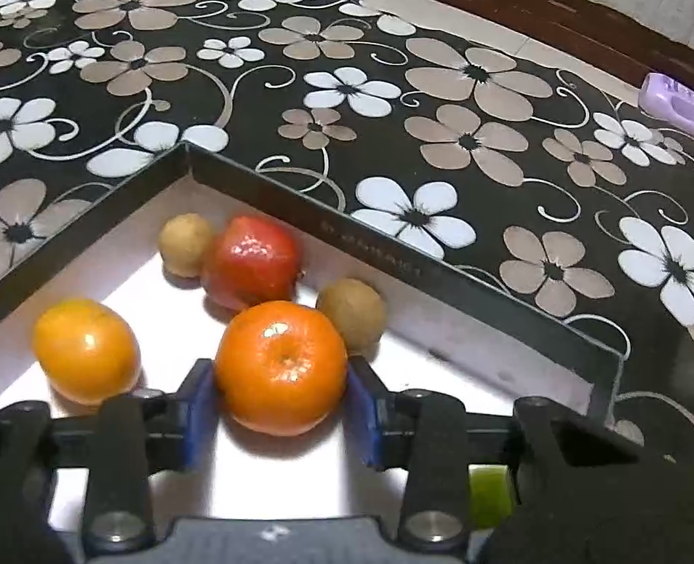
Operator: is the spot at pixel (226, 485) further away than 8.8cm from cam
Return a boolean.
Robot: true
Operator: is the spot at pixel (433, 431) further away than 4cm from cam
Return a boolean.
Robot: true
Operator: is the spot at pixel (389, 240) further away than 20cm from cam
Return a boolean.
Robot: false
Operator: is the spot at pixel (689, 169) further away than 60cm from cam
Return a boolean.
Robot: false
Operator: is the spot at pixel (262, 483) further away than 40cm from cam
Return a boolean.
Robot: false
